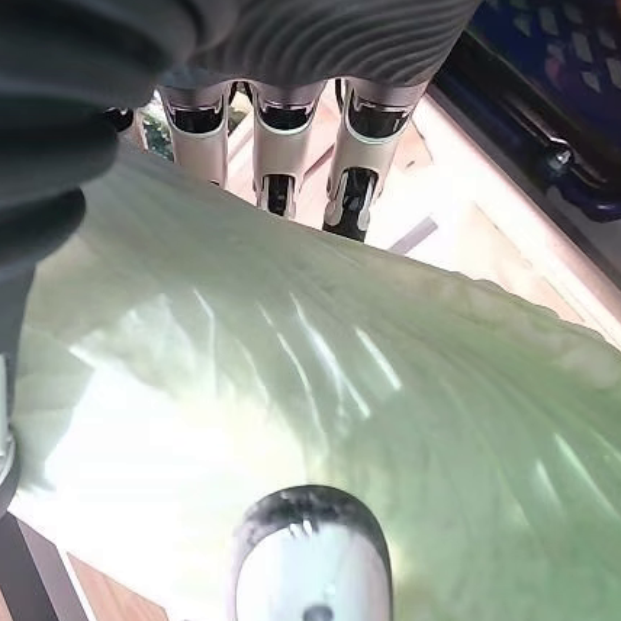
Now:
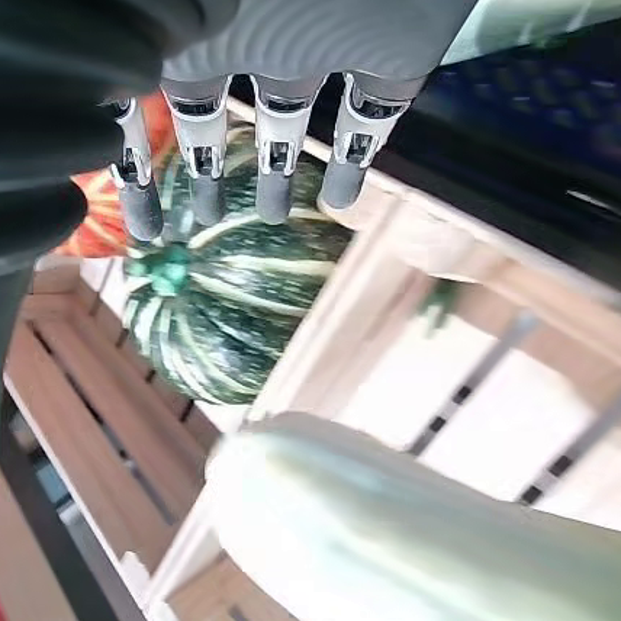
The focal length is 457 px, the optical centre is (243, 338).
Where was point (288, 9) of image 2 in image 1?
moved
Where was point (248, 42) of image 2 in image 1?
moved
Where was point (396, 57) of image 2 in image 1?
moved
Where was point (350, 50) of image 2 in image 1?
moved
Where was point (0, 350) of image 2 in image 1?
on the gripper
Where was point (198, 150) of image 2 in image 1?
moved
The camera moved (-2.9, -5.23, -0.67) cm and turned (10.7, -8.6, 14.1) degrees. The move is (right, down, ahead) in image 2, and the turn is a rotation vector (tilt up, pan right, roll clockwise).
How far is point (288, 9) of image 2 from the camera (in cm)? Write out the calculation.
In image 1: it moved, so can't triangulate
Depth ≈ 6.8 cm
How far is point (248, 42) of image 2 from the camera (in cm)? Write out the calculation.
In image 1: it moved, so can't triangulate
Depth ≈ 7.6 cm
